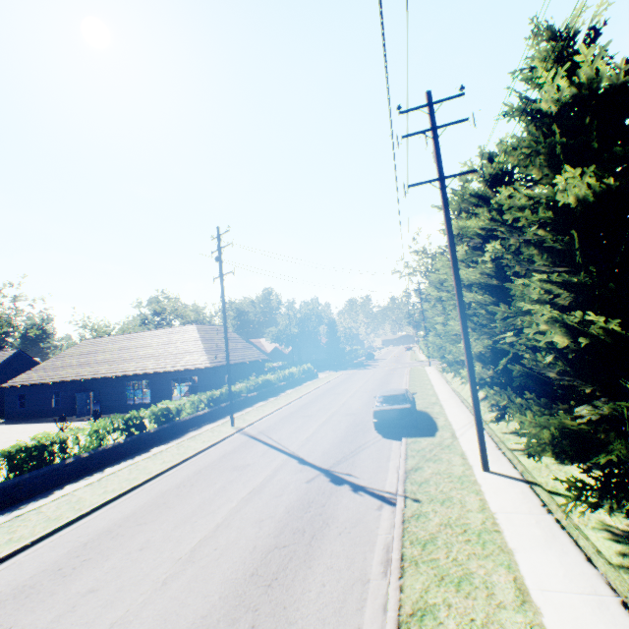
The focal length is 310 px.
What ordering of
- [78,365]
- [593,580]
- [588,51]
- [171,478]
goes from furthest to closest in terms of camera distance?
[78,365] > [171,478] > [588,51] > [593,580]

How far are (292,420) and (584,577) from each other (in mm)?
14956

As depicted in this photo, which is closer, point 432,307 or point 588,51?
point 588,51

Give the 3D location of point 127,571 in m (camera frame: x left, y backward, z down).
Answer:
(3.84, -6.45, 5.27)

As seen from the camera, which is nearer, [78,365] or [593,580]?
[593,580]

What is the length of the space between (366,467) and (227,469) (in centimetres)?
513

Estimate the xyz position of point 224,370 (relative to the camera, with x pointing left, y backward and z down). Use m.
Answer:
(8.02, -28.06, 4.95)

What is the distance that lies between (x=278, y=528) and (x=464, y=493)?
4690mm

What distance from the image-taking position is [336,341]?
63.0 m

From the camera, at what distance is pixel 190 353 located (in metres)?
28.3

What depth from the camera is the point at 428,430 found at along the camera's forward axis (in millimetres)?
13469

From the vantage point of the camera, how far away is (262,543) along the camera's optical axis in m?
6.93

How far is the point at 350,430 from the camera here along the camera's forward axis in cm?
1510

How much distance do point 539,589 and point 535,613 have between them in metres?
0.54

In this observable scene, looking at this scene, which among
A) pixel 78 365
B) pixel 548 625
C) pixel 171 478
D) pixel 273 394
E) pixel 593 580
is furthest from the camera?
pixel 78 365

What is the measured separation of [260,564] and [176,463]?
26.1 ft

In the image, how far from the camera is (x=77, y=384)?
1190 inches

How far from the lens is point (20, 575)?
6.70 m

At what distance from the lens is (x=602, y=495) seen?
6.01 metres

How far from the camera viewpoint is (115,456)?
13.9 m

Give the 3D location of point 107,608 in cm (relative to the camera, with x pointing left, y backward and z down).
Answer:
(362, -550, 514)

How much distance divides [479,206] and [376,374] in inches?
1120

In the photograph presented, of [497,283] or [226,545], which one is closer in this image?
[226,545]
